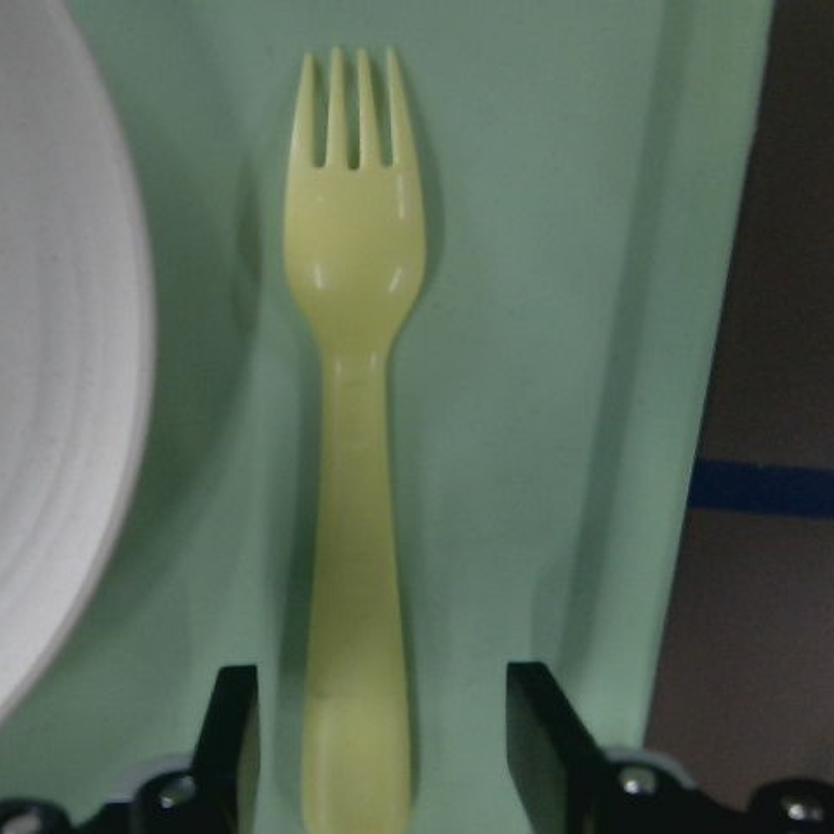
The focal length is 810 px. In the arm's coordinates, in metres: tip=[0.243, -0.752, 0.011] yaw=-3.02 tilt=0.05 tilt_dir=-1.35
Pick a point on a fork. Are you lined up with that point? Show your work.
Fork: pixel (355, 226)
Where the gripper would land: (381, 708)
Error right in the image ≈ -0.003 m
Error up in the image ≈ 0.095 m
Image right, in the arm's axes = (cos(yaw), sin(yaw)) = (cos(-3.02), sin(-3.02)) = (-0.993, -0.121)
Image up, in the arm's axes = (-sin(yaw), cos(yaw)) = (0.121, -0.993)
Move = error right × image right + error up × image up = -0.003 × (-0.993, -0.121) + 0.095 × (0.121, -0.993) = (0.014, -0.094) m
New position = tip + move = (0.243, -0.752) + (0.014, -0.094) = (0.257, -0.846) m
Distance to move = √(0.014² + (-0.094)²) = 0.095 m
Lined up (within 0.02 m)? 0.095 ≥ 0.02, so no
